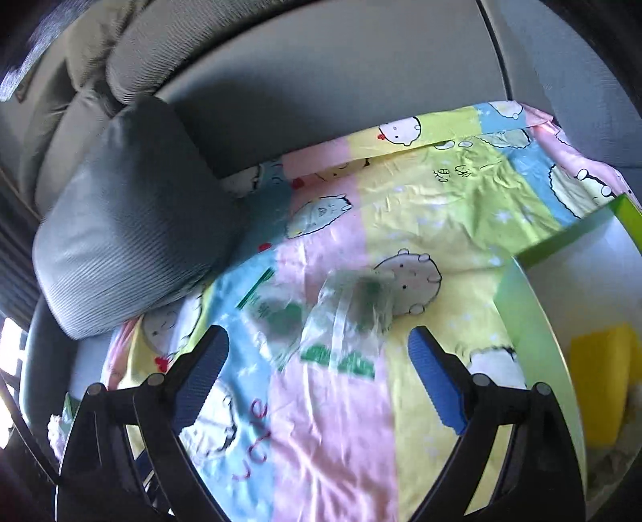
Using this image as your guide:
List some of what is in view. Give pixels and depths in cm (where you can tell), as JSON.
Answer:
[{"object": "bags", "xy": [341, 317], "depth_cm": 17.9}, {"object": "green-rimmed container", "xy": [562, 257]}, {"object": "yellow block", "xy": [605, 381]}]

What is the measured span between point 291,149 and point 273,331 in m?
0.321

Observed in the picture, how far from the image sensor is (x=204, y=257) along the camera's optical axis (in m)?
0.330

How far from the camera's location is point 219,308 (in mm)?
320

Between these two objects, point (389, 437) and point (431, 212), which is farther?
point (431, 212)

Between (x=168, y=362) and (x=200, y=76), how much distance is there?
1.598 feet

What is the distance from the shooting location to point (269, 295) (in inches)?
9.00

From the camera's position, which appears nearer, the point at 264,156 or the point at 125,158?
the point at 125,158

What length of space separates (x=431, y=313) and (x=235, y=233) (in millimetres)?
311

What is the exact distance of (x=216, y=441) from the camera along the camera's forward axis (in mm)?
203

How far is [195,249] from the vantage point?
0.318 meters

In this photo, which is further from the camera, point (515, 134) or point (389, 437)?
point (515, 134)

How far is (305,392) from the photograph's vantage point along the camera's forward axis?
0.207m

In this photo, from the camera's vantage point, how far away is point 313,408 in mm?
194

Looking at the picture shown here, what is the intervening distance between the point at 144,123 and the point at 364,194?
1.165 ft

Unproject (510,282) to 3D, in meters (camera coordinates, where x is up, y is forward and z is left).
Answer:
(-0.015, 0.135, -0.132)

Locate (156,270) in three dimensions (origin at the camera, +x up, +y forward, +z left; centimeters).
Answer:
(-1.3, 29.5, 23.6)

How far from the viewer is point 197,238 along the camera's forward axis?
31.8 cm
